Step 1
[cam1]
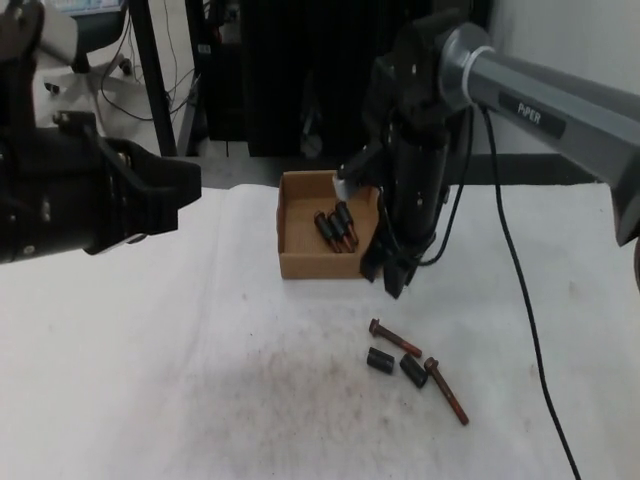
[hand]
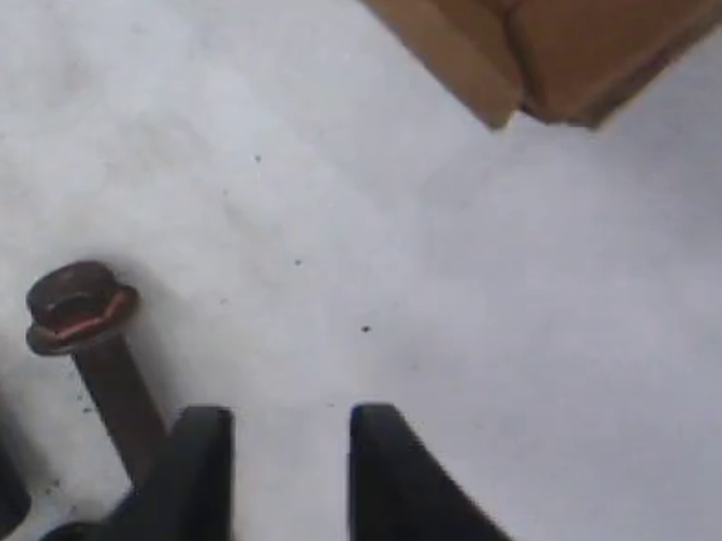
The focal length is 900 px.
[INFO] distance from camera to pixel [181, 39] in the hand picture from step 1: 5.9 inches
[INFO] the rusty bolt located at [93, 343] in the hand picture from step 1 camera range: 6.2 inches
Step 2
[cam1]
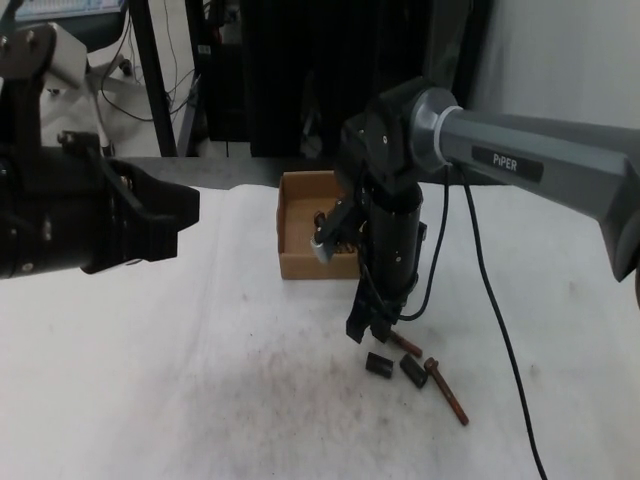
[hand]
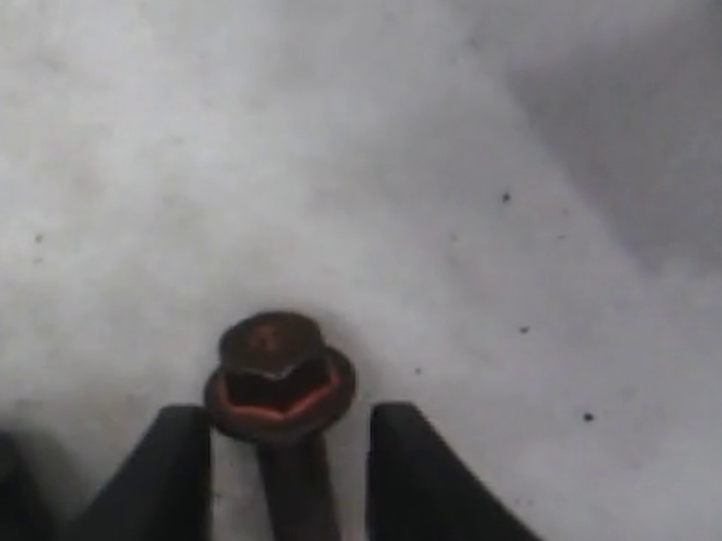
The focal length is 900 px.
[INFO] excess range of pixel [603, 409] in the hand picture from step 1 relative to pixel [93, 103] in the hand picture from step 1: 1.1 inches
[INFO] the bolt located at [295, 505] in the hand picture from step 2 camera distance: 5.1 inches
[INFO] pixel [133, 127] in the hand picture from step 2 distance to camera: 4.5 inches
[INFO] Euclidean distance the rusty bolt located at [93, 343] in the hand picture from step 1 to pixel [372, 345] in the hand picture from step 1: 2.1 inches
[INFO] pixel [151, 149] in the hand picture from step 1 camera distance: 6.2 inches
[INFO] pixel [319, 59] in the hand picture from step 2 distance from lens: 4.5 inches
